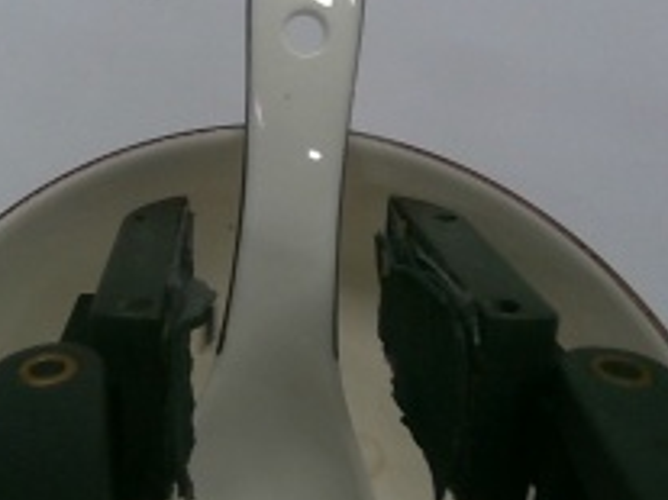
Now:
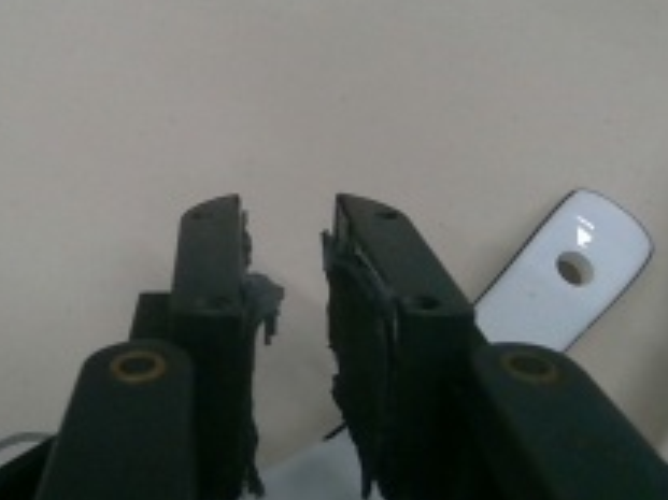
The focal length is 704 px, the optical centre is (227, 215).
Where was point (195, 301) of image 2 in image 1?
on the gripper
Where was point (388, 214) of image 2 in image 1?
on the gripper
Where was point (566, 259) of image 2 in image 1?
moved
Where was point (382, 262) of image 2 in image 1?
on the gripper
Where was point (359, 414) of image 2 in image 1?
on the gripper
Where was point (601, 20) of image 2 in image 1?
out of view
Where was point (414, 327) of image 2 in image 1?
on the gripper
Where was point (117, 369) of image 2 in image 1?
on the gripper
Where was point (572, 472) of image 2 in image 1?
on the gripper
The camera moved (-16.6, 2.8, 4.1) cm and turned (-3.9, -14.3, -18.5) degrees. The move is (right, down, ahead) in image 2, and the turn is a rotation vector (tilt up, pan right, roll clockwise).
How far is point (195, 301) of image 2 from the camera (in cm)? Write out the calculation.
Match in image 1: it moves with the camera, so can't triangulate
Depth by eye ≈ 7.9 cm
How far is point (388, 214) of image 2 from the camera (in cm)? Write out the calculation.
Match in image 1: it moves with the camera, so can't triangulate
Depth by eye ≈ 9.6 cm
